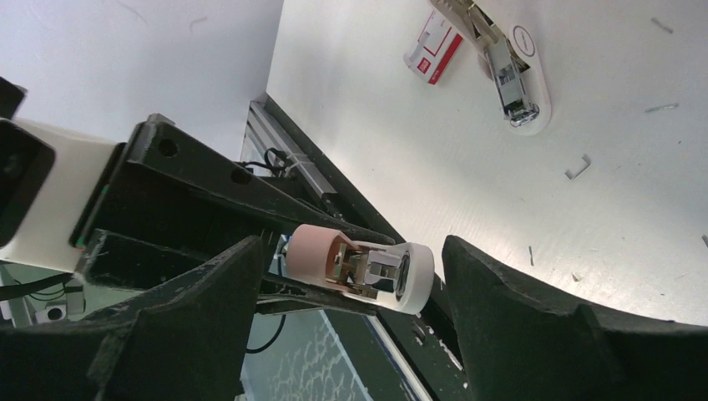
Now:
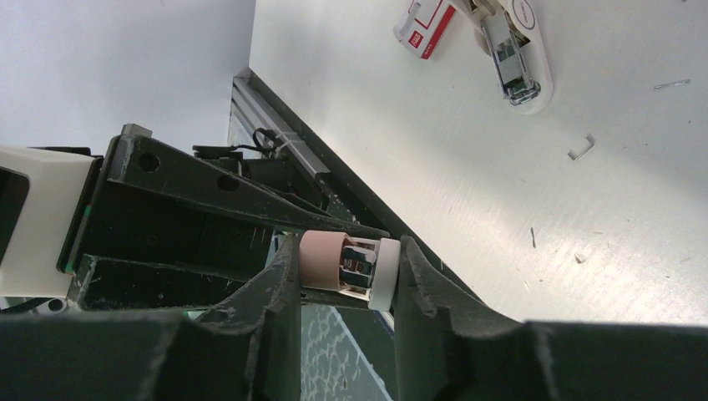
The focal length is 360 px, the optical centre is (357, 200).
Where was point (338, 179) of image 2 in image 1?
[344, 199]
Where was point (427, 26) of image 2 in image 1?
[435, 53]
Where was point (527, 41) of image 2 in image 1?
[527, 67]
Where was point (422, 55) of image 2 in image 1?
[429, 80]
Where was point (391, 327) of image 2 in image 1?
[389, 346]
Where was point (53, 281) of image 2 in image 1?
[64, 254]
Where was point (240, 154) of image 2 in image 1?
[250, 170]
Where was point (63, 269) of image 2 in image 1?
[75, 243]
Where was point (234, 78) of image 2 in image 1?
[251, 102]
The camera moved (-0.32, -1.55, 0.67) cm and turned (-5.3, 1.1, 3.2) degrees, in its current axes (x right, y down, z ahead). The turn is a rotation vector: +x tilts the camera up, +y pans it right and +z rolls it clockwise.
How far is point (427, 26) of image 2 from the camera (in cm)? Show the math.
Same point in image 1: (435, 53)
Lens distortion: small
Corrected for the turn = (435, 53) rotated by (5.3, -1.1, -3.2) degrees = (421, 9)
Disparity in y = 9 − 26 = -17 px
Pixels from centre = 9 − 200 = -191 px
Depth = (focal length × move down − pixels from centre × move ahead) ÷ disparity = (360 × (-1.55) − (-191) × 0.67) ÷ (-17) = (-558 − (-127.97)) ÷ (-17) = -430.03 ÷ (-17) = 25.3 cm
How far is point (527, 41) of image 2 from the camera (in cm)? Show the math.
Same point in image 1: (527, 67)
Lens distortion: small
Corrected for the turn = (527, 67) rotated by (5.3, -1.1, -3.2) degrees = (517, 20)
Disparity in y = 20 − 41 = -21 px
Pixels from centre = 20 − 200 = -180 px
Depth = (focal length × move down − pixels from centre × move ahead) ÷ disparity = (360 × (-1.55) − (-180) × 0.67) ÷ (-21) = (-558 − (-120.6)) ÷ (-21) = -437.4 ÷ (-21) = 20.8 cm
